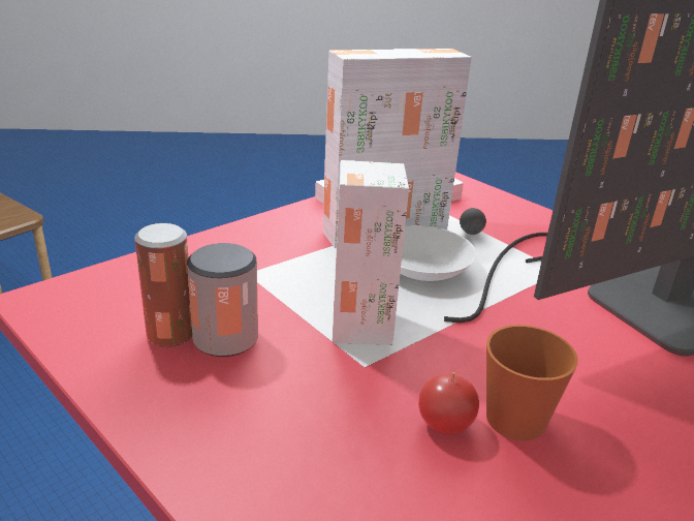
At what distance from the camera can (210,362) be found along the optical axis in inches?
28.84

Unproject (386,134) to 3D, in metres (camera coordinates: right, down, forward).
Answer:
(0.056, -0.177, 0.919)

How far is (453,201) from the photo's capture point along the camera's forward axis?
1.16 metres

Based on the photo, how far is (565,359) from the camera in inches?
25.28

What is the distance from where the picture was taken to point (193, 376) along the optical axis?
0.71m

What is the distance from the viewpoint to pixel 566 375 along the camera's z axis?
23.52 inches

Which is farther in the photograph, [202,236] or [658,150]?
[202,236]

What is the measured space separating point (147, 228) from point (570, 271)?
46.7cm

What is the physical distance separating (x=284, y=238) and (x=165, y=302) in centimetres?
30.9

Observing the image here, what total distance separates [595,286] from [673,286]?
101 millimetres

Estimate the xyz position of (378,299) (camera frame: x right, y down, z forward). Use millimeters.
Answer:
(36, 44, 742)

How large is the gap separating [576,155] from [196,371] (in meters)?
0.46

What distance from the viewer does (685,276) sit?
86.4 cm

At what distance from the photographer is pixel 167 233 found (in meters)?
0.71

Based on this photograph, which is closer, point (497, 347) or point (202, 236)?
point (497, 347)

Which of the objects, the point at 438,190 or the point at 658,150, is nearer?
the point at 658,150

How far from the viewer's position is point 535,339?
0.67 m
